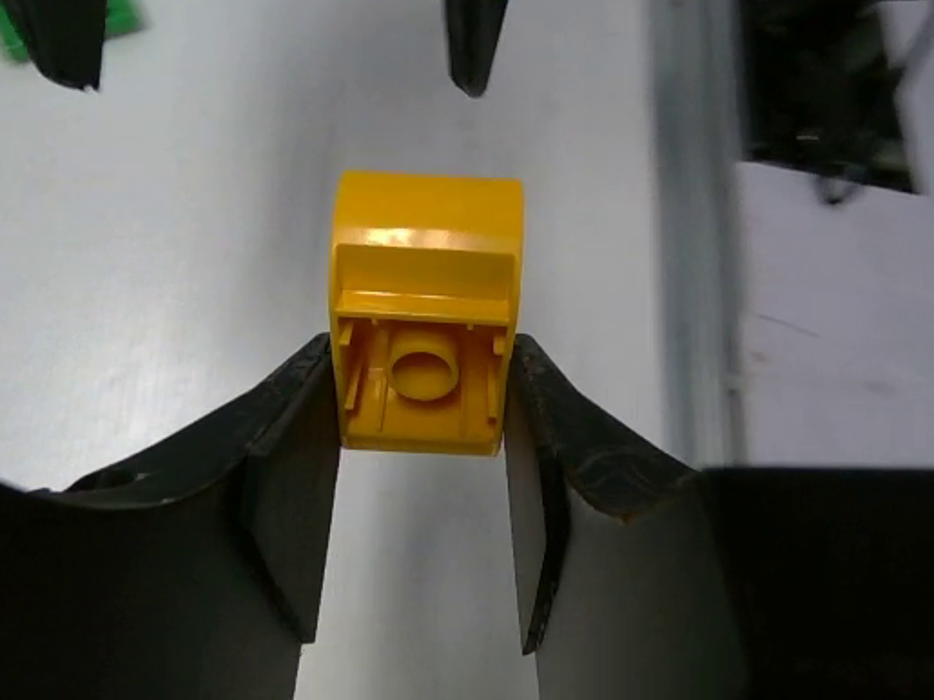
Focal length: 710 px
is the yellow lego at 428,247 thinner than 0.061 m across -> Yes
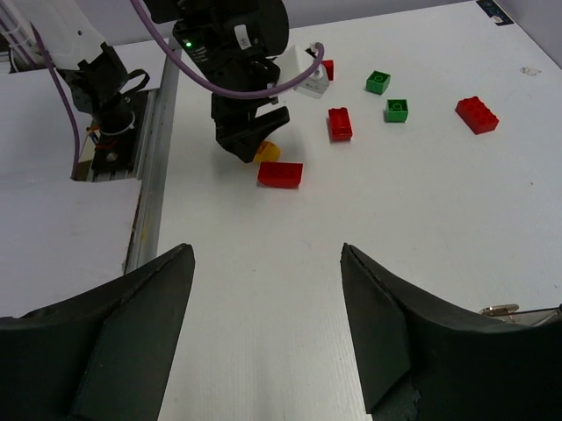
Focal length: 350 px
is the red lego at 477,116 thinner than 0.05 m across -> Yes
